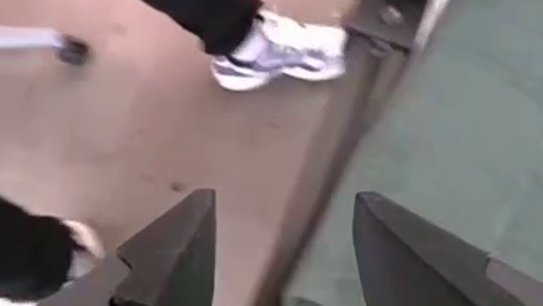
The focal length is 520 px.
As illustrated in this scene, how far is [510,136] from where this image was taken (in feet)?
0.52

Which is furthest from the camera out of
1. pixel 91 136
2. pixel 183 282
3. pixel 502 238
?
pixel 91 136

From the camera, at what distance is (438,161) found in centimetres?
15.9

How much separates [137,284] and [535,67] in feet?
0.48

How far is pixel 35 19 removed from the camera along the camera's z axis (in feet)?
3.20

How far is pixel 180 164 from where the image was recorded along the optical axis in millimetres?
904

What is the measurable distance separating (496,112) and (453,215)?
0.03 metres

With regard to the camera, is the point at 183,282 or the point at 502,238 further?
the point at 502,238

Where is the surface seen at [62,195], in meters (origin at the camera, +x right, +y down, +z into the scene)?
(-0.371, 0.075, 0.893)

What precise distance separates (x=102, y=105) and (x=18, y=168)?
18.8 centimetres

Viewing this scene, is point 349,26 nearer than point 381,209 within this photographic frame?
No

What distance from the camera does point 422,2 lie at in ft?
0.56

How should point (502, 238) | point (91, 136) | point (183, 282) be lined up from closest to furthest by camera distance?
point (183, 282)
point (502, 238)
point (91, 136)

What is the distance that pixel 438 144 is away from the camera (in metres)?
0.16

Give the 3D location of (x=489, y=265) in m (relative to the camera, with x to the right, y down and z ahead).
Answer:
(0.030, 0.015, 0.075)

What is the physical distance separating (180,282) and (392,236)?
1.40 inches

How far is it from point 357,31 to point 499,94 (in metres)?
0.05

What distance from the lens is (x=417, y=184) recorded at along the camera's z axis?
16.0cm

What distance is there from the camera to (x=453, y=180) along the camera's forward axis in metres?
0.16

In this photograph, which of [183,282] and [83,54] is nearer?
[183,282]

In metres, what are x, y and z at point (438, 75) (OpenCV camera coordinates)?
(0.052, -0.024, 0.164)

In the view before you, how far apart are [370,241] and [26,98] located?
971mm

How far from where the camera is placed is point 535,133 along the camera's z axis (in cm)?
16.0
